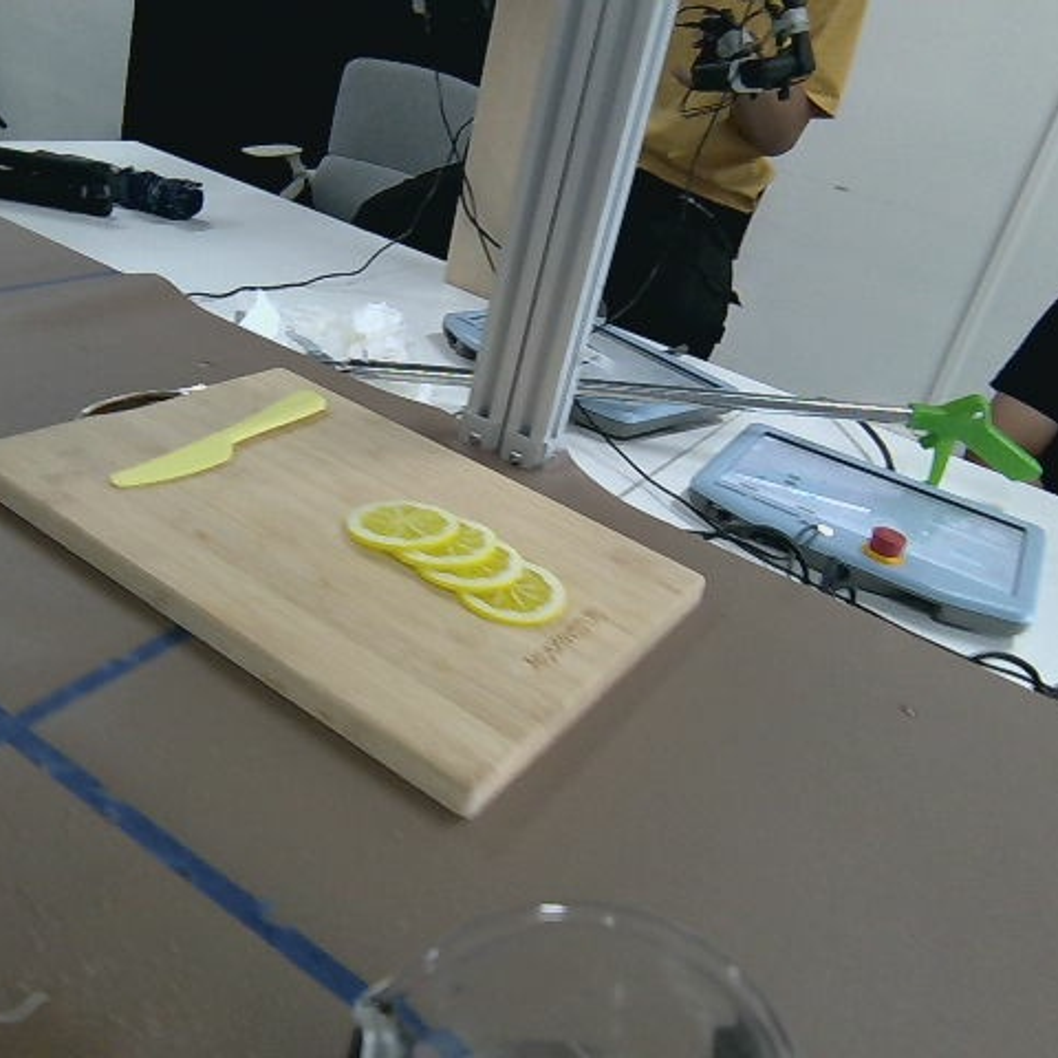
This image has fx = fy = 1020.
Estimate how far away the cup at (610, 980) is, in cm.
36.3
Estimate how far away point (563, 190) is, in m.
0.60
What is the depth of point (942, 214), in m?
2.21
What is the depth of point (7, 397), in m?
0.63
